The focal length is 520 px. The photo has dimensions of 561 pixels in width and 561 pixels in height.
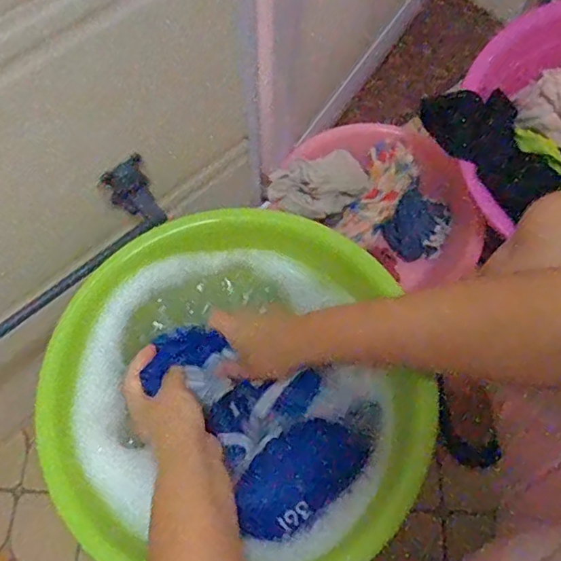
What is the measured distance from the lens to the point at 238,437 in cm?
47.0

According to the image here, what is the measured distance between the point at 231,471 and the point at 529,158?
0.624m

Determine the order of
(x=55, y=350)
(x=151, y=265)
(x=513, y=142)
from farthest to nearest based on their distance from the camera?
(x=513, y=142), (x=151, y=265), (x=55, y=350)

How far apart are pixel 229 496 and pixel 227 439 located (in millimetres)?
53

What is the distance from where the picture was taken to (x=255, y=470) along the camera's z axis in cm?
45.1

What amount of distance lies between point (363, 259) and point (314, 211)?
0.314 metres

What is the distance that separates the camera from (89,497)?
16.78 inches

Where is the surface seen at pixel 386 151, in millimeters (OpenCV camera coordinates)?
(174, -211, 846)

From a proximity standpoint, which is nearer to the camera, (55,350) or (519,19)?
(55,350)

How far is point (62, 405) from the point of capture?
456mm

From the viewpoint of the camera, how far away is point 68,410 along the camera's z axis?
0.456 meters

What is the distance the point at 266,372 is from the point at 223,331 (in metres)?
0.065

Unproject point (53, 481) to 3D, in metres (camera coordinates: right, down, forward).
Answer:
(-0.186, 0.165, 0.425)

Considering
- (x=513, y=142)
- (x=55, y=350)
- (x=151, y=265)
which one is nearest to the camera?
(x=55, y=350)

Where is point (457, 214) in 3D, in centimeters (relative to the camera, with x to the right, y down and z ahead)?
(29.5, -11.0, 86.4)

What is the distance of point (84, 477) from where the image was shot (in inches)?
17.06

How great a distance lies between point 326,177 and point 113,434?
51.9 cm

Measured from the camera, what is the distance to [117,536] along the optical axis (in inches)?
16.17

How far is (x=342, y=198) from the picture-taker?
83.0 centimetres

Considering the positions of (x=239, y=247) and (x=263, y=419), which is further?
(x=239, y=247)

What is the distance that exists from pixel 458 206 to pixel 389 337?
47.9cm

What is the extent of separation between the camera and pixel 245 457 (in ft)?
1.501

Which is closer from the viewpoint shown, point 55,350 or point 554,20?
point 55,350
